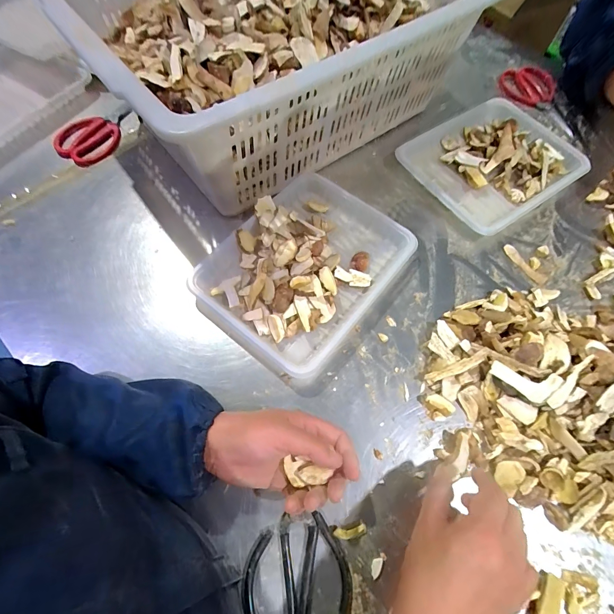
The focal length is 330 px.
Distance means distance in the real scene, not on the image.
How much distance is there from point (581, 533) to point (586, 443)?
90 millimetres

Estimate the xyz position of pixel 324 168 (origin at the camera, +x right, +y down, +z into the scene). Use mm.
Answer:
(29, -227, 549)

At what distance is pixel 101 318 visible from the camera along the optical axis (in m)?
0.435

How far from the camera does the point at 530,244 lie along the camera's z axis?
508 millimetres

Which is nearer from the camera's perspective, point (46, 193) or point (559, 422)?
point (559, 422)

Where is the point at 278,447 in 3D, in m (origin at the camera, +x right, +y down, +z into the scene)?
(-0.026, 0.126, 0.299)

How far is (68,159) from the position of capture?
1.799ft

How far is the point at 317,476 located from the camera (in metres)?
0.318

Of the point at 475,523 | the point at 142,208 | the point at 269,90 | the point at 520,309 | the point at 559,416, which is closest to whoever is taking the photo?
the point at 475,523

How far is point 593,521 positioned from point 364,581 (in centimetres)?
24.4

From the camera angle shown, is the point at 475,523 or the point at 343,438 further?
the point at 343,438

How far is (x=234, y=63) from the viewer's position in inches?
16.08

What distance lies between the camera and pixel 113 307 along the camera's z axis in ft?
1.449

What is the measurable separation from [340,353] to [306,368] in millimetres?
57

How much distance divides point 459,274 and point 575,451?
0.243 meters

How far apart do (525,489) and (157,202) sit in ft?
1.951

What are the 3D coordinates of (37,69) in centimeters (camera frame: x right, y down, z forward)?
(-50.4, -44.4, 62.7)

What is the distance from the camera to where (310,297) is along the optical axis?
42.0 cm

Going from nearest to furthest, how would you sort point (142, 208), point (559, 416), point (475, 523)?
1. point (475, 523)
2. point (559, 416)
3. point (142, 208)

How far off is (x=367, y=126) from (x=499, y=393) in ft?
1.408

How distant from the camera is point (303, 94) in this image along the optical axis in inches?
14.97

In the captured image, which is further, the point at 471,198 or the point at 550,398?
the point at 471,198

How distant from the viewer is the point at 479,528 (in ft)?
0.853
